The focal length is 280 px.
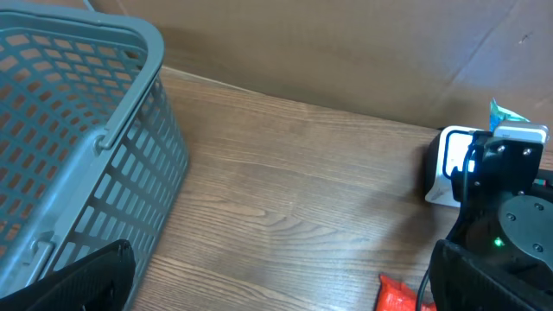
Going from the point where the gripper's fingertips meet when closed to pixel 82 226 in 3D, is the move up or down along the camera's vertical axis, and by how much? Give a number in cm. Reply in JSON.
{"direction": "down", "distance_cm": 3.8}

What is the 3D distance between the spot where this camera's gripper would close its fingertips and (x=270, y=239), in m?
0.416

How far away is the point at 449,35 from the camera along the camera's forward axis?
0.408m

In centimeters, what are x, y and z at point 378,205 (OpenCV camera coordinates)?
(18.6, 9.0, 51.8)

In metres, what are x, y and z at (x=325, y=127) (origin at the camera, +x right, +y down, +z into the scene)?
(0.100, -0.061, 0.595)

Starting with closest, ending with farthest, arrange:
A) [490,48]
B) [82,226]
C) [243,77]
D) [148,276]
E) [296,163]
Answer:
[82,226], [490,48], [148,276], [296,163], [243,77]

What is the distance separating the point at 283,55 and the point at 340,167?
0.245m

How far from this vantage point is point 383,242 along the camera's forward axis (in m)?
0.488

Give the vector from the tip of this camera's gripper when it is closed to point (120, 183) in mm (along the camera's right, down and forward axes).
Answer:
(-183, -2, 231)

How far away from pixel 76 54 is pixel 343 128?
0.491m

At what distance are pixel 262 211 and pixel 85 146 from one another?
0.391 m

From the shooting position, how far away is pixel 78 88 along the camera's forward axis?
1.638 ft

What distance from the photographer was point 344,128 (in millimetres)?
593

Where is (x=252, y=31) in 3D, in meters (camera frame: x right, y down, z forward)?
(-0.047, -0.231, 0.517)

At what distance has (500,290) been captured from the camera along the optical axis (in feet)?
0.201

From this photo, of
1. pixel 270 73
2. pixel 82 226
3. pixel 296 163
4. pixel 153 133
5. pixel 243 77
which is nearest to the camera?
pixel 82 226

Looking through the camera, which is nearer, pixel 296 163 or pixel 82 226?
pixel 82 226

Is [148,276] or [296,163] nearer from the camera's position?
[148,276]

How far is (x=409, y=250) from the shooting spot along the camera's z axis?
48.0 cm

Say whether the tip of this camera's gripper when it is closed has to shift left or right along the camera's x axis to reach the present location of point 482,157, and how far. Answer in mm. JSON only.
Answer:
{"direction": "right", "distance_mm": 226}

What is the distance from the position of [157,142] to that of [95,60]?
0.181 meters

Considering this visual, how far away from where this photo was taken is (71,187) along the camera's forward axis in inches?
21.34

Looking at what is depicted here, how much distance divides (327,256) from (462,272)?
1.419 feet

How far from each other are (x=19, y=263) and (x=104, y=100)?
1.036ft

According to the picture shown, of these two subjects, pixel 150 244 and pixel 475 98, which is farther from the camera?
pixel 475 98

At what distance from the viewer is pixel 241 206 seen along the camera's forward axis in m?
0.523

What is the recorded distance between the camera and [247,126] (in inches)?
23.64
